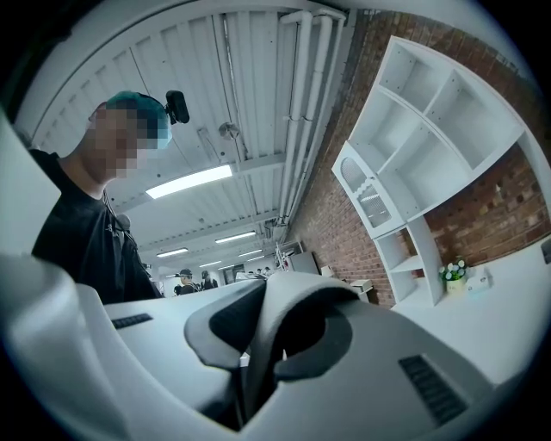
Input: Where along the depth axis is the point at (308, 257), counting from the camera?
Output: 2.76 m.
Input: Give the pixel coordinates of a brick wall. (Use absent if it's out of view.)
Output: (344, 199)
